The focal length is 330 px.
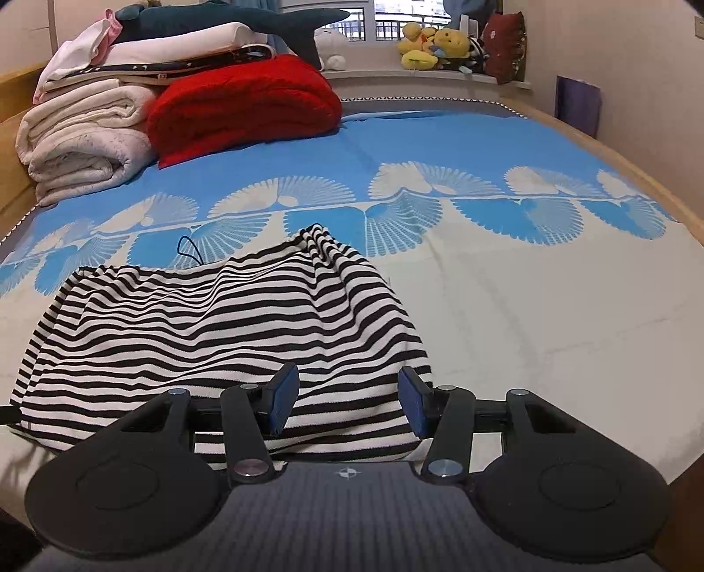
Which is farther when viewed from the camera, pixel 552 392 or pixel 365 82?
pixel 365 82

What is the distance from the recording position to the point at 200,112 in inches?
29.00

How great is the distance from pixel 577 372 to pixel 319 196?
501mm

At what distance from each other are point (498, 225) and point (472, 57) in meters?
1.223

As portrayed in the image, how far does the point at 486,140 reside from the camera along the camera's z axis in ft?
2.655

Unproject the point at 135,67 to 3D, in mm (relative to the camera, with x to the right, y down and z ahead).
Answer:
(-661, -713, 660)

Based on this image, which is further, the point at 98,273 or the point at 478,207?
the point at 478,207

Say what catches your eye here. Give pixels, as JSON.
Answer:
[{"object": "window", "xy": [396, 17]}]

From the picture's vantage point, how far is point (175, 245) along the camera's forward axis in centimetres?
50.6

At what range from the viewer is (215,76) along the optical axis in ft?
2.309

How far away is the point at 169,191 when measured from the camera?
688 millimetres

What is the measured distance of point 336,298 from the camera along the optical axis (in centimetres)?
33.5

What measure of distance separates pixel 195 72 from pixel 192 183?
0.415 metres

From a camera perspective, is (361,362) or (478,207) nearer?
(361,362)

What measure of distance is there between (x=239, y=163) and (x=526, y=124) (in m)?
0.998

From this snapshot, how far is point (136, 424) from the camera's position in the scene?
68mm

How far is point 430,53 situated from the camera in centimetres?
110.8

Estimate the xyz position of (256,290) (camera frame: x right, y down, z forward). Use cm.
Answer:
(-9.9, -0.8, 34.2)
